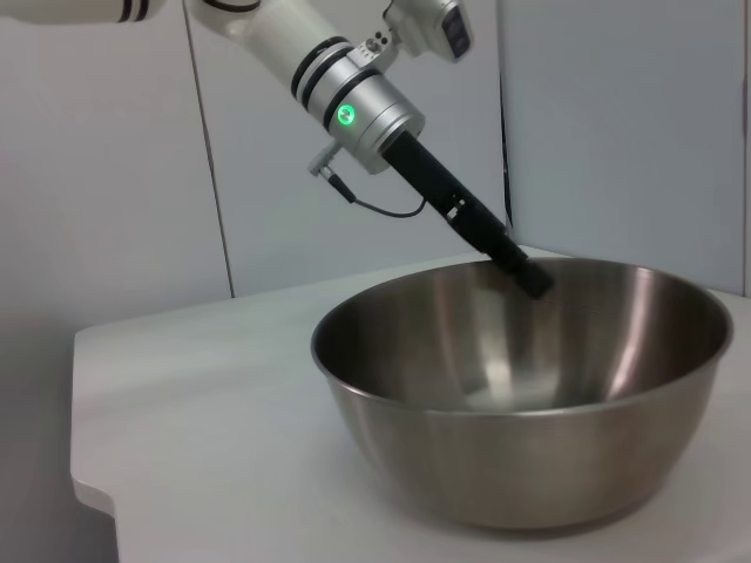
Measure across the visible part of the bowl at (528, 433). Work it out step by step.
Real span ~ 18.1 cm
Edge pixels: (333, 394), (709, 394)
Span in the image = 709 - 333 = 376 px
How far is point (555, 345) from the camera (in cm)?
48.7
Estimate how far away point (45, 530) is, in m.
0.84
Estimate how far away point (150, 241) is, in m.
0.84
